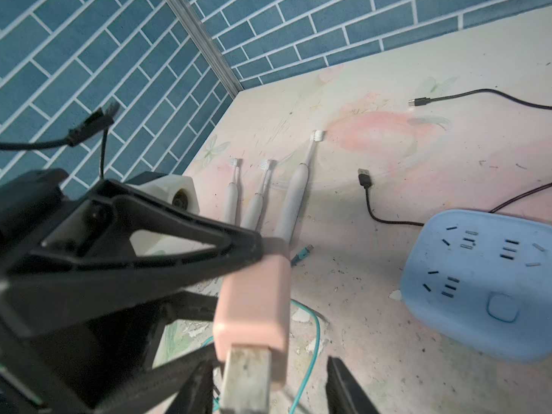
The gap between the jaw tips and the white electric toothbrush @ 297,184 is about 31.2 cm.
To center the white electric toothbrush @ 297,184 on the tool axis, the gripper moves 4.7 cm to the right and 3.3 cm down.
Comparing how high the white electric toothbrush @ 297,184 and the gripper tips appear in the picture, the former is higher.
